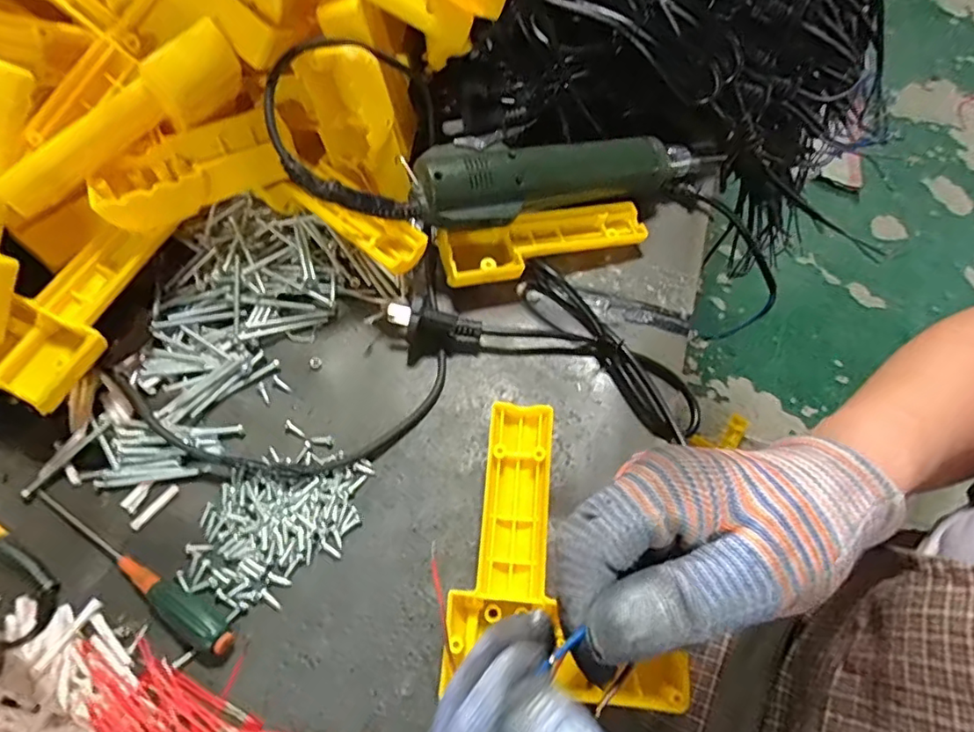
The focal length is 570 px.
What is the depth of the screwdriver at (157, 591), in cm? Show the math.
Edges: (42, 489), (204, 655)
True size parallel to the image plane ≈ 12.2 cm
Apparent size = √((204 - 42)² + (655 - 489)²) = 232 px
Distance from the camera = focal length · true size / apparent size = 570 · 12.2 / 232 = 30.0 cm
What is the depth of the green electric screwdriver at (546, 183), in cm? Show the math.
Edges: (413, 168), (715, 158)
True size parallel to the image plane ≈ 21.0 cm
Apparent size = √((715 - 413)² + (168 - 158)²) = 302 px
Distance from the camera = focal length · true size / apparent size = 570 · 21.0 / 302 = 39.6 cm
